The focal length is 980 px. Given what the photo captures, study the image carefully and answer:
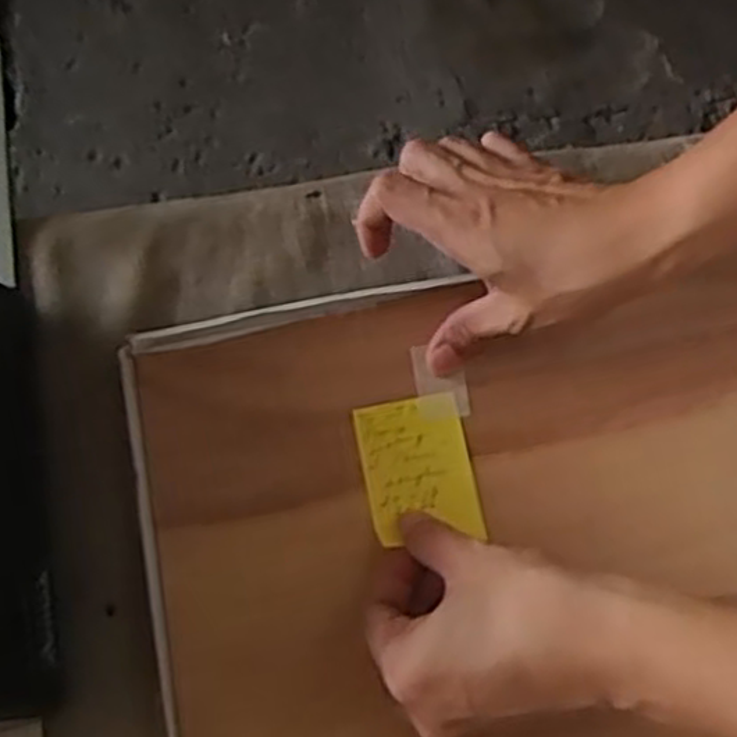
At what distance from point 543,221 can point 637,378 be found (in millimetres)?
106

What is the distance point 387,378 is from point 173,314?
0.380 feet

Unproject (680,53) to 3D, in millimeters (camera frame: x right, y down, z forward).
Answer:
(509, -513, 1548)

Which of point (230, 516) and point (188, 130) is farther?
point (188, 130)

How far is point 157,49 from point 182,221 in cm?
104.8

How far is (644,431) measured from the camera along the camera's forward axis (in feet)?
1.57

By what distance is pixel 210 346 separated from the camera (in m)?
0.50

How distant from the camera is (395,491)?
0.48 meters

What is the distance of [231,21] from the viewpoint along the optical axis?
57.81 inches

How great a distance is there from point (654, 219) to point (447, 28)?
1.12 metres

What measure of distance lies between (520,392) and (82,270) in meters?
0.24

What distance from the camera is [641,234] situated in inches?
16.19

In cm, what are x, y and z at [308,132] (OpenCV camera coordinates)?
(-8.7, -34.0, 140.3)

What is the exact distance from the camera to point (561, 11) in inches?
56.38

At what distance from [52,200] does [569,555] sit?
1118mm

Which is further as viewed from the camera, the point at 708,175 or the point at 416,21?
the point at 416,21

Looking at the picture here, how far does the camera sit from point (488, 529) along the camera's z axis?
471 millimetres

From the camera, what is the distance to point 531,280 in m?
0.43

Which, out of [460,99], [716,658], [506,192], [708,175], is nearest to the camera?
[716,658]

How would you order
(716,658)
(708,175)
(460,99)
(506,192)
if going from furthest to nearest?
(460,99) > (506,192) > (708,175) > (716,658)

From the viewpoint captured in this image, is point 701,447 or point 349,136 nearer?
point 701,447

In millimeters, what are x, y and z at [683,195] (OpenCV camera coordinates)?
(132, -72, 401)

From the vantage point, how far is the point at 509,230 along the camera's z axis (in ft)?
1.43
